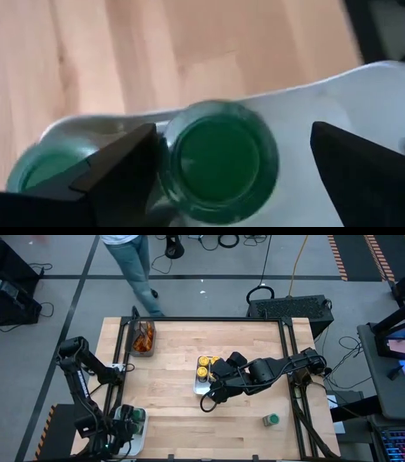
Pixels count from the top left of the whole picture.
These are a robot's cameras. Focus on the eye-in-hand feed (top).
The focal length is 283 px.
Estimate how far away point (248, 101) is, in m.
0.214
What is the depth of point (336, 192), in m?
0.088
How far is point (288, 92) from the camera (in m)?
0.214
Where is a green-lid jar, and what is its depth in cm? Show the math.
Pixel: (218, 159)
Endpoints: (208, 224), (229, 101)
Size in the image = √((229 - 208)² + (224 - 101)²) = 125 px
True size ≈ 4.2 cm
Depth = focal length × true size / size in the image = 283 × 4.2 / 125 = 9.5 cm
